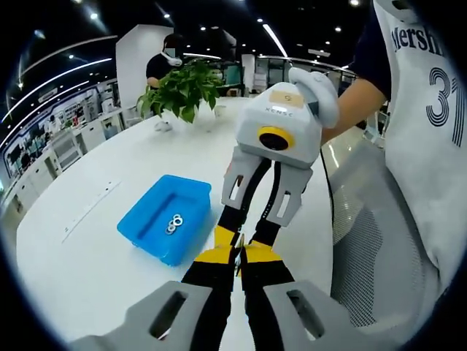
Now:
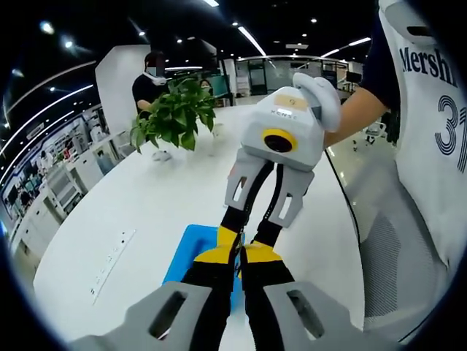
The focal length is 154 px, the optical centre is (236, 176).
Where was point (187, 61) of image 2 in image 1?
[208, 49]
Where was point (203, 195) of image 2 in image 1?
[190, 160]
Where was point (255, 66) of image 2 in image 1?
[275, 66]
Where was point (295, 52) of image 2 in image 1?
[316, 58]
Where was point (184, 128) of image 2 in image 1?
[186, 100]
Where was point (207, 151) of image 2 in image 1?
[206, 128]
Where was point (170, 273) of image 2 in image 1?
[134, 212]
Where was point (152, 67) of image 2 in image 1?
[170, 48]
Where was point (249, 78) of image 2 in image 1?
[267, 76]
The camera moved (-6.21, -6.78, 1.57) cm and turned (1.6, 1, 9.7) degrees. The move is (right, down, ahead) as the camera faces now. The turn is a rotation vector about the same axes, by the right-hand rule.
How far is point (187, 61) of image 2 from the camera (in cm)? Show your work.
In image 1: (208, 49)
Lens distortion: too large to triangulate
Estimated depth ≈ 382.2 cm
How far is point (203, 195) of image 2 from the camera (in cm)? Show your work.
In image 1: (190, 160)
Lens distortion: small
Without the rotation = (190, 160) rotated by (-1.6, -1, -9.7) degrees = (185, 172)
Disparity in y = 172 − 195 = -23 px
Pixels from centre = 172 − 176 = -4 px
Depth = (focal length × move down − pixels from centre × move ahead) / disparity = (154 × (-6.78) − (-4) × 1.57) / (-23) = (-1044.12 − (-6.28)) / (-23) = -1037.84 / (-23) = 45.1 cm
